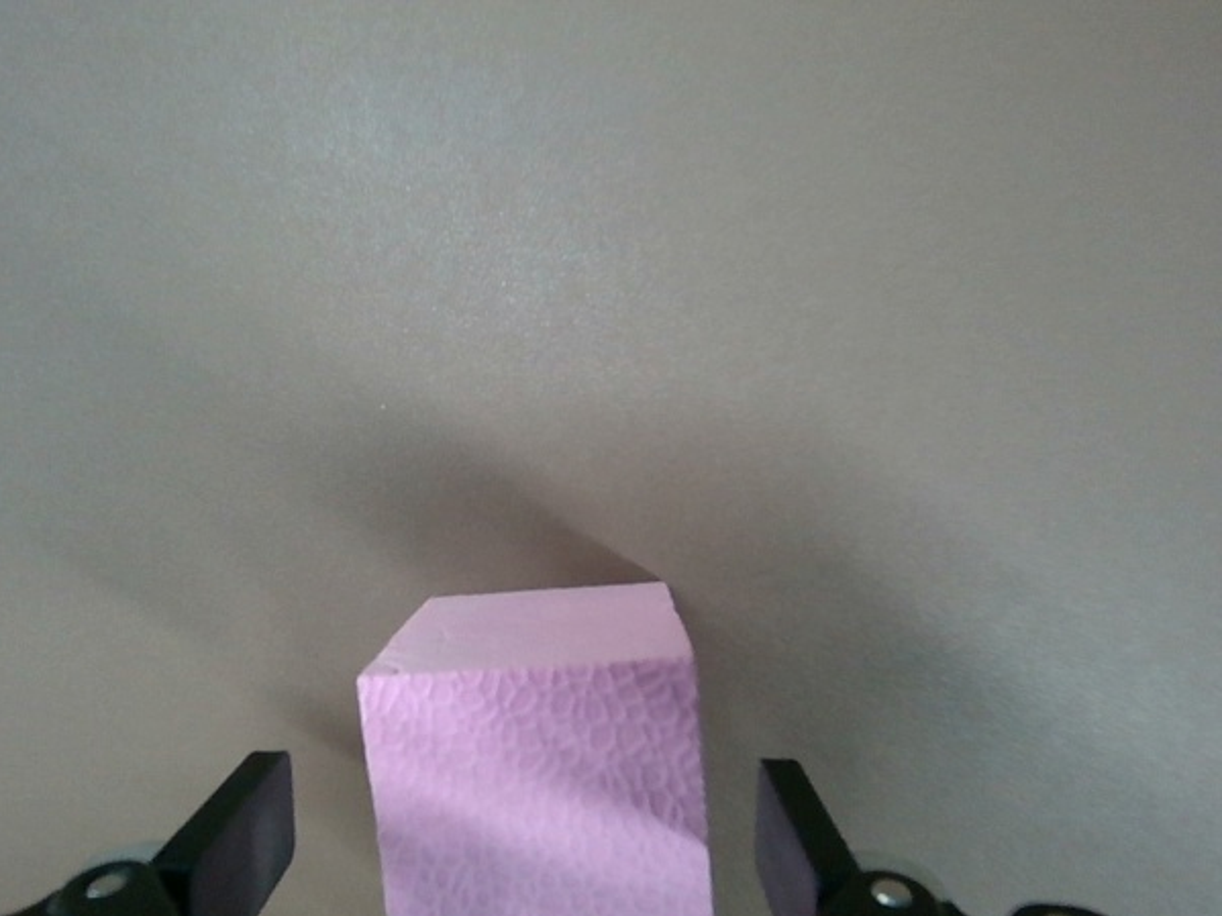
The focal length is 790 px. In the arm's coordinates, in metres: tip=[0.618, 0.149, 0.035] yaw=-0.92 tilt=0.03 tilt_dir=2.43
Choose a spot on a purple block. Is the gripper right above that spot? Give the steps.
Purple block: at (531, 723)
Spot straight below the gripper: (525, 797)
Error right in the image ≈ 0.004 m
Error up in the image ≈ 0.023 m
Image right, in the arm's axes = (cos(yaw), sin(yaw)) = (cos(-0.92), sin(-0.92)) = (0.606, -0.796)
Image up, in the arm's axes = (-sin(yaw), cos(yaw)) = (0.796, 0.606)
Move = error right · image right + error up · image up = 0.004 · (0.606, -0.796) + 0.023 · (0.796, 0.606) = (0.021, 0.011) m
New position = tip + move = (0.618, 0.149) + (0.021, 0.011) = (0.639, 0.160) m
Length of the move = √(0.021² + 0.011²) = 0.024 m
Lined up (within 0.02 m)? 0.024 ≥ 0.02, so no
